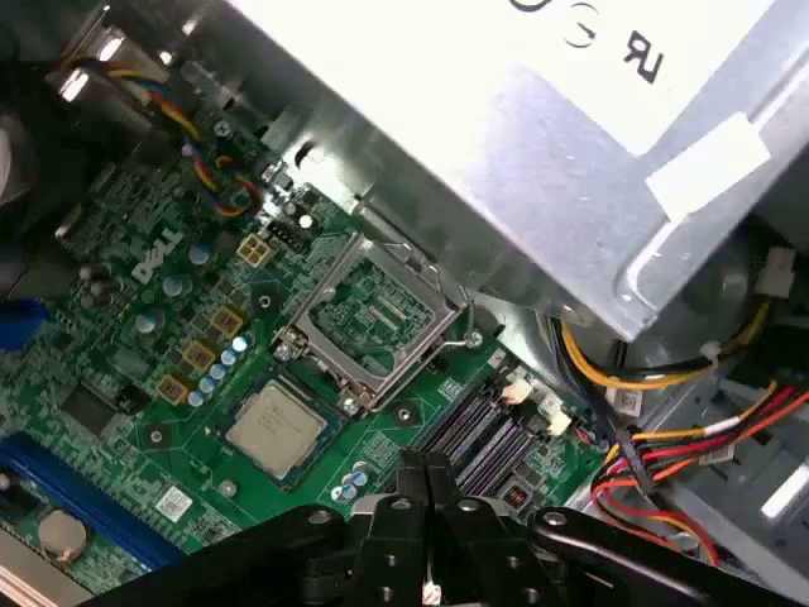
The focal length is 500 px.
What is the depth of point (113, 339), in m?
0.21
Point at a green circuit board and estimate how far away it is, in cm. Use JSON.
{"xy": [147, 449], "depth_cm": 21.3}
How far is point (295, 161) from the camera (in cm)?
20.2
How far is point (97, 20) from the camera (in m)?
0.16
